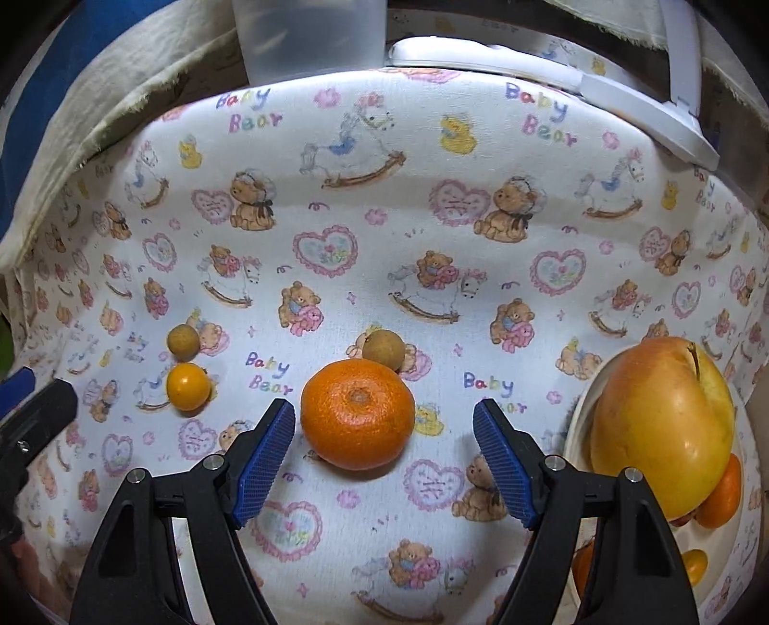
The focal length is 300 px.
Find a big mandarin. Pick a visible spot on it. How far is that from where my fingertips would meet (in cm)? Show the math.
Where the fingertips would meet: at (387, 405), depth ≈ 12.9 cm
Big mandarin: at (358, 413), depth ≈ 11.2 cm
Ahead = object depth - fingertip depth = 11.2 - 12.9 = -1.7 cm
Right of the fingertips ≈ -1.1 cm
Down from the fingertips ≈ -0.2 cm
Distance = √(ahead² + right² + down²) = √((-1.7)² + (-1.1)² + (-0.2)²) = 2.0 cm
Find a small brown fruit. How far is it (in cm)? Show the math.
Location: (383, 349)
Opposite edges: (365, 339), (405, 356)
Apparent size = √((405 - 365)² + (356 - 339)²) = 43 px
Actual size ≈ 2.3 cm
Depth = focal length · actual size / apparent size = 300 · 2.3 / 43 = 16.0 cm
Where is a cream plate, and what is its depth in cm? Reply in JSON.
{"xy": [576, 418], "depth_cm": 11.4}
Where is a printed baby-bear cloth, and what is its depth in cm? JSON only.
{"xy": [384, 250], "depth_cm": 15.3}
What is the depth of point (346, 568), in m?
0.098
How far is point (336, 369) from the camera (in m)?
0.124
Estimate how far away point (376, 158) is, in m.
0.115
